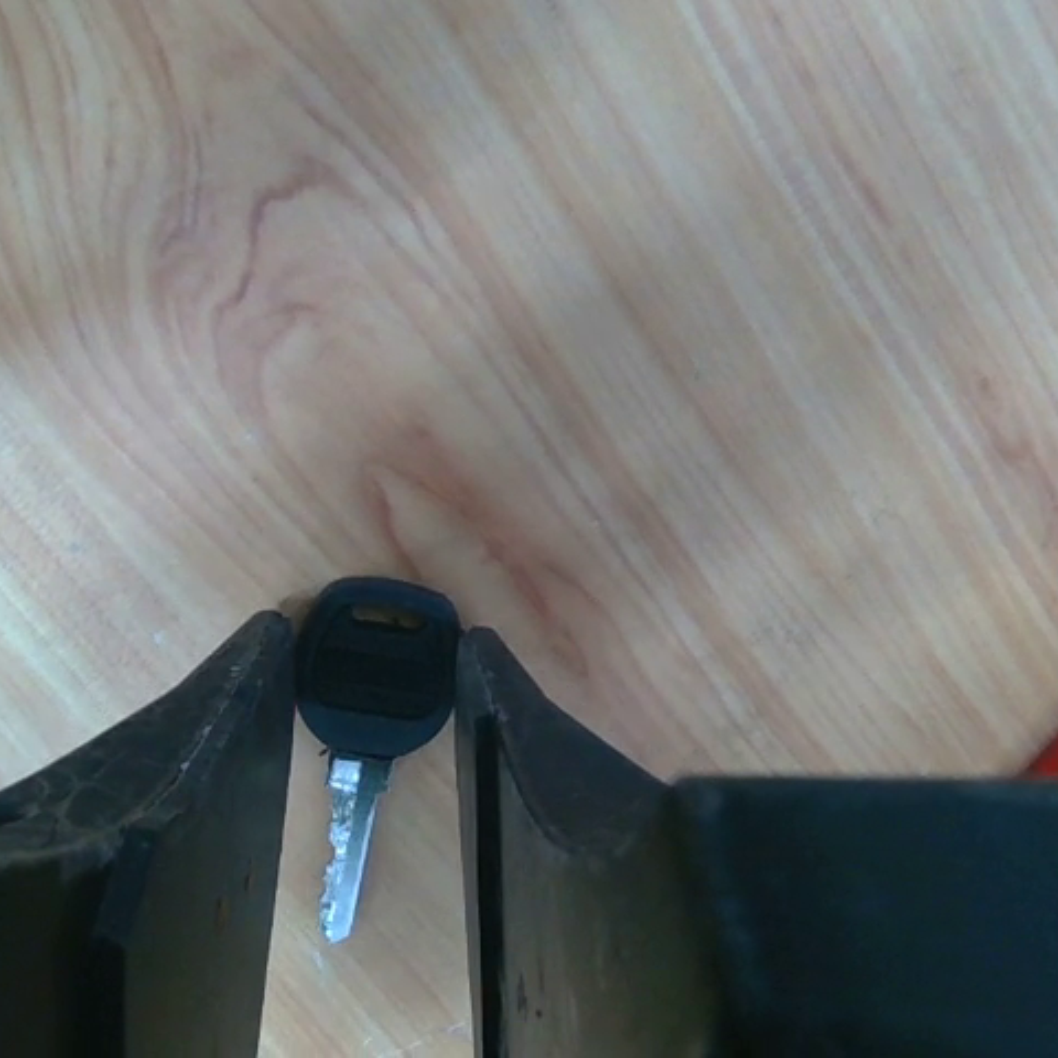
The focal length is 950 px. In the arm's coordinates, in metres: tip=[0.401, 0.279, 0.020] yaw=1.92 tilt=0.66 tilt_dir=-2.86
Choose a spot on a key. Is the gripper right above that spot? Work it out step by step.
Key: at (378, 638)
Going straight down, the gripper lands at: (373, 637)
Gap right in the picture ≈ 0.000 m
Gap up in the picture ≈ 0.001 m
Picture right, in the arm's axes = (cos(yaw), sin(yaw)) = (cos(1.92), sin(1.92)) = (-0.342, 0.940)
Picture up, in the arm's axes = (-sin(yaw), cos(yaw)) = (-0.940, -0.342)
Move = gap right × picture right + gap up × picture up = 0.000 × (-0.342, 0.940) + 0.001 × (-0.940, -0.342) = (-0.001, 0.000) m
Goal = tip + move = (0.401, 0.279) + (-0.001, 0.000) = (0.400, 0.279) m
Distance to move = √((-0.001)² + 0.000²) = 0.001 m
Lined up (within 0.02 m)? 0.001 < 0.02, so yes
